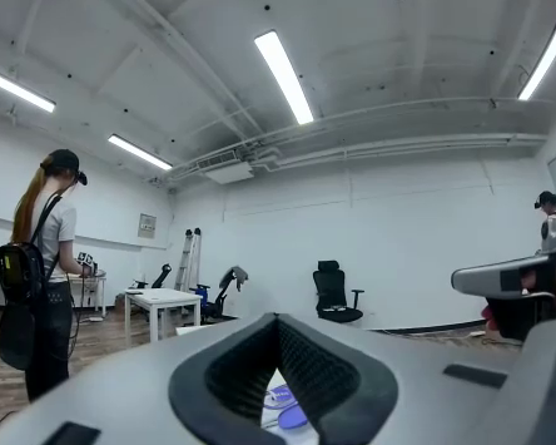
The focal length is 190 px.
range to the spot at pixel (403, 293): 2.42 m
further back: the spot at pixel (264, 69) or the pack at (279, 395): the spot at pixel (264, 69)
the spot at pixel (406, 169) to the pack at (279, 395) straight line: 3.52 m
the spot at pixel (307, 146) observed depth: 3.40 m
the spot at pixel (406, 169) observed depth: 2.80 m
